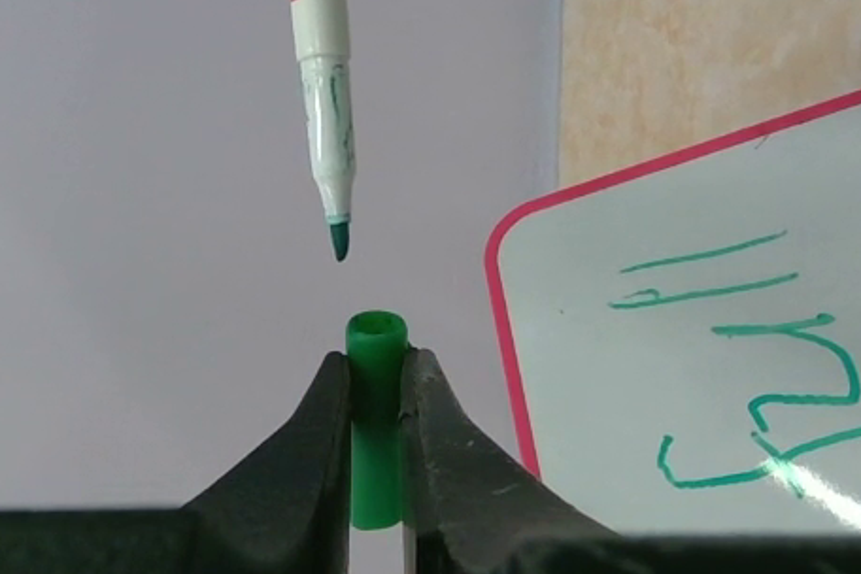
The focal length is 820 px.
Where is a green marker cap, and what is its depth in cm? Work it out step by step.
Pixel: (376, 329)
Edge pixels: (377, 312), (377, 529)
Size in the image = 529 - 312 = 217 px
True size ≈ 4.0 cm
Depth = focal length · true size / size in the image = 820 · 4.0 / 217 = 15.1 cm
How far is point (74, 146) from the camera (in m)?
0.69
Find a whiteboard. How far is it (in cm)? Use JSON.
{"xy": [831, 314], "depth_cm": 27.8}
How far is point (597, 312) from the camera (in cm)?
31.5
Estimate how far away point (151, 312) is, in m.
0.69
